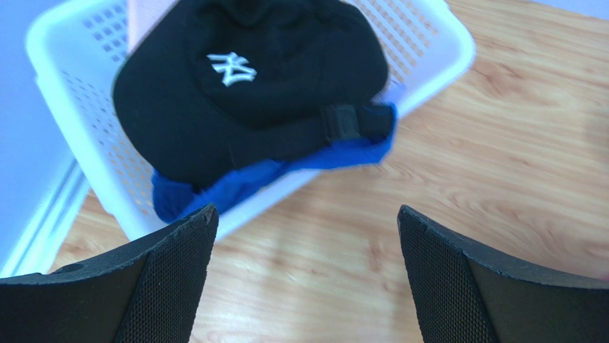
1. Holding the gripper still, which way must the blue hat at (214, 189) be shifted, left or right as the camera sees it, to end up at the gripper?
right
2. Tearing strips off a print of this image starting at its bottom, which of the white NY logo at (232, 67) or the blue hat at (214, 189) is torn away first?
the blue hat
